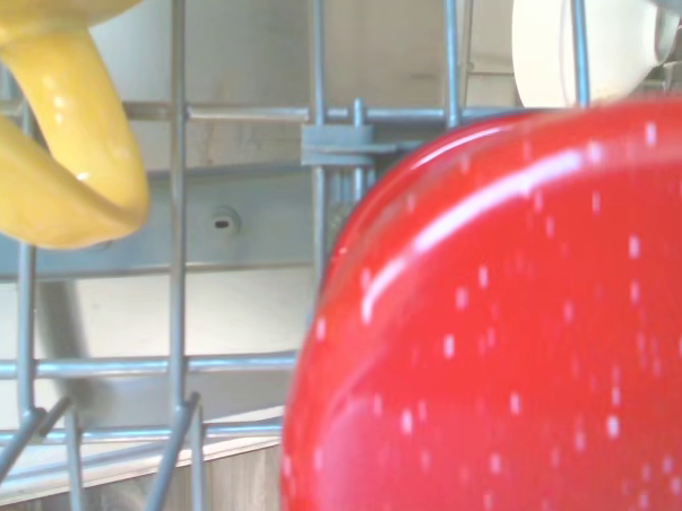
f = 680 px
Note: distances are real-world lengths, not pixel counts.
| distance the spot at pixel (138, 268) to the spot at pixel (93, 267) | 1.2 cm |
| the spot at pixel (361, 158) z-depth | 15.7 cm |
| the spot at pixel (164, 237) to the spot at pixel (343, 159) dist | 6.4 cm |
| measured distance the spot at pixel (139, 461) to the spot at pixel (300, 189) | 30.6 cm |
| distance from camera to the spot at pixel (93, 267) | 19.3 cm |
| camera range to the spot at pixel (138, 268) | 19.5 cm |
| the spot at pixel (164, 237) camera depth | 19.2 cm |
